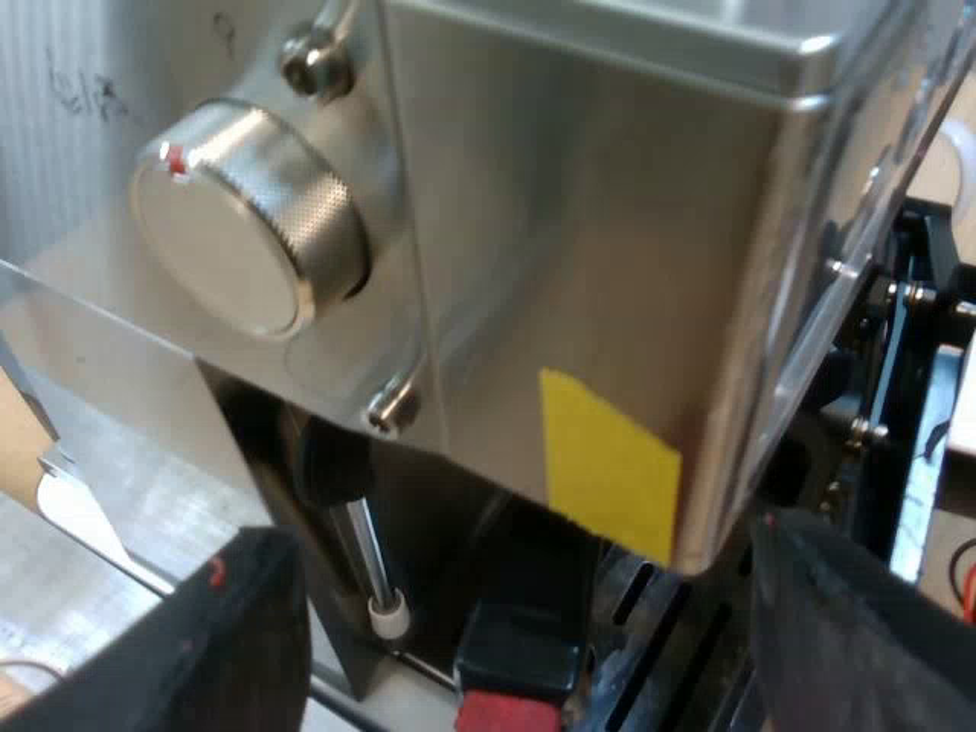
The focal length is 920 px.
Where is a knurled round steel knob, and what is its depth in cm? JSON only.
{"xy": [244, 215], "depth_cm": 14.4}
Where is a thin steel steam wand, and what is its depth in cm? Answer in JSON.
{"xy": [366, 549], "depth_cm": 27.4}
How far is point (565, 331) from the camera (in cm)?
14.3
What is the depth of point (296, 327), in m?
0.16
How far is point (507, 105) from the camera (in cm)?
12.1
